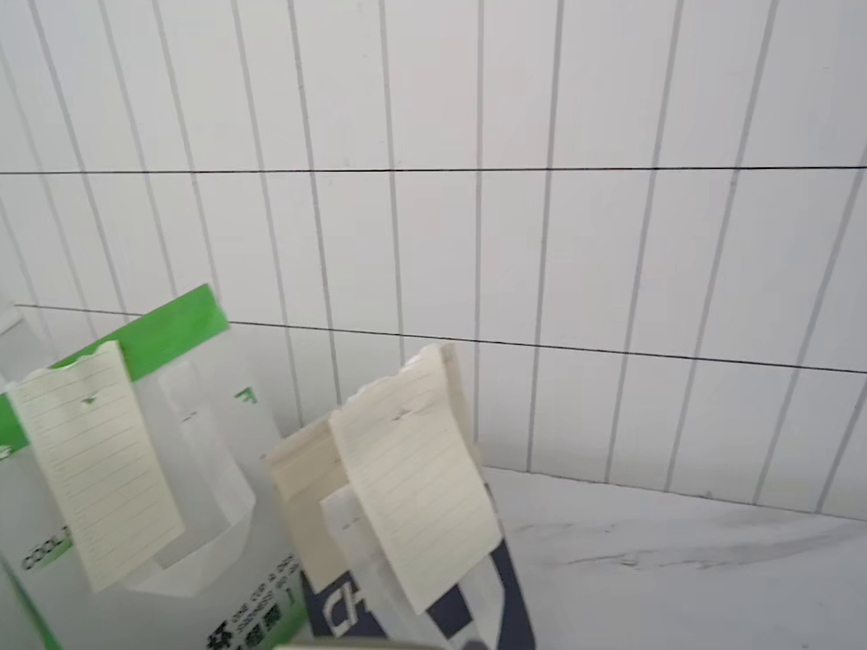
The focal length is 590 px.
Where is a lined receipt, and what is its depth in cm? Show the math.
Pixel: (75, 406)
Edge pixels: (62, 368), (146, 561)
Span in pixels = sqrt((146 - 62)^2 + (561 - 368)^2) = 210 px
True span ≈ 12.8 cm
Distance from the camera = focal length * true span / span in pixels = 590 * 12.8 / 210 = 36.0 cm
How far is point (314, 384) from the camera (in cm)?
67.8
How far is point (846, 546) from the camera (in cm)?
52.0
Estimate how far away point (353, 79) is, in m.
0.504
